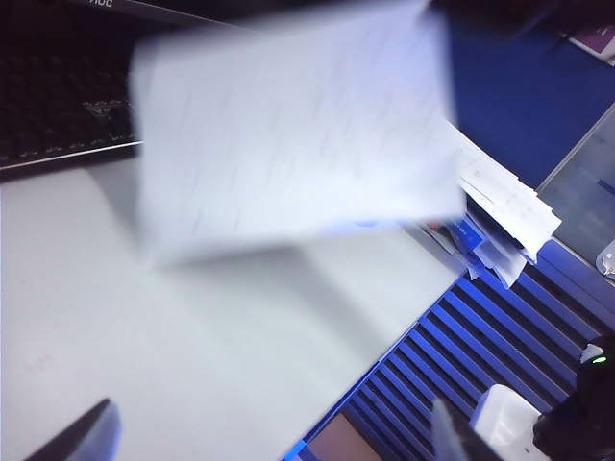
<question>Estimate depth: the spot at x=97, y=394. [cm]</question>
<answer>About 28.8cm.</answer>
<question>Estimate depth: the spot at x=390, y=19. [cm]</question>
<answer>About 31.1cm.</answer>
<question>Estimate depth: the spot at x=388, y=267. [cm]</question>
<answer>About 59.9cm.</answer>
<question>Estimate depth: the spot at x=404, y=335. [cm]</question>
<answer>About 50.5cm.</answer>
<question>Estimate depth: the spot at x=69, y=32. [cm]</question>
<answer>About 49.4cm.</answer>
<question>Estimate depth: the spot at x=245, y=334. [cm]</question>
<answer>About 38.7cm.</answer>
